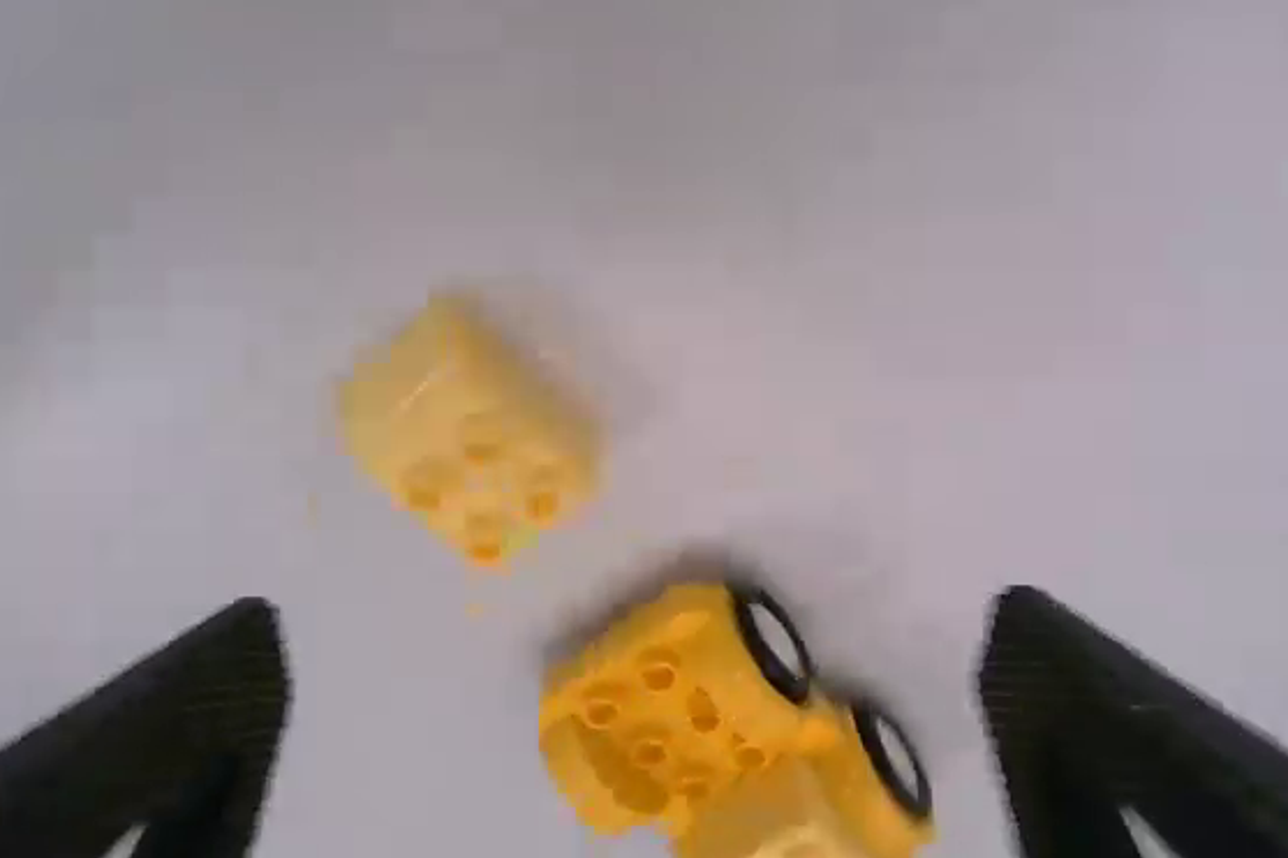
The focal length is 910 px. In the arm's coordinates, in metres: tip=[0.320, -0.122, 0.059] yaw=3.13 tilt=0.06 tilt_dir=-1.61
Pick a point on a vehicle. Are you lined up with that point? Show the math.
Vehicle: pixel (671, 711)
Where the gripper would land: (634, 318)
Offset right in the image ≈ 0.008 m
Offset up in the image ≈ -0.082 m
Image right, in the arm's axes = (cos(yaw), sin(yaw)) = (cos(3.13), sin(3.13)) = (-1.000, 0.012)
Image up, in the arm's axes = (-sin(yaw), cos(yaw)) = (-0.012, -1.000)
Move = offset right × image right + offset up × image up = 0.008 × (-1.000, 0.012) + (-0.082) × (-0.012, -1.000) = (-0.007, 0.082) m
Goal = tip + move = (0.320, -0.122) + (-0.007, 0.082) = (0.313, -0.040) m
Distance to move = √((-0.007)² + 0.082²) = 0.082 m
Lined up (within 0.02 m)? 0.082 ≥ 0.02, so no
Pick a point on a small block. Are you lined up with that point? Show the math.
Small block: pixel (472, 435)
Where the gripper would land: (634, 318)
Offset right in the image ≈ -0.030 m
Offset up in the image ≈ -0.016 m
Image right, in the arm's axes = (cos(yaw), sin(yaw)) = (cos(3.13), sin(3.13)) = (-1.000, 0.012)
Image up, in the arm's axes = (-sin(yaw), cos(yaw)) = (-0.012, -1.000)
Move = offset right × image right + offset up × image up = -0.030 × (-1.000, 0.012) + (-0.016) × (-0.012, -1.000) = (0.030, 0.016) m
Goal = tip + move = (0.320, -0.122) + (0.030, 0.016) = (0.350, -0.106) m
Distance to move = √(0.030² + 0.016²) = 0.034 m
Lined up (within 0.02 m)? 0.034 ≥ 0.02, so no
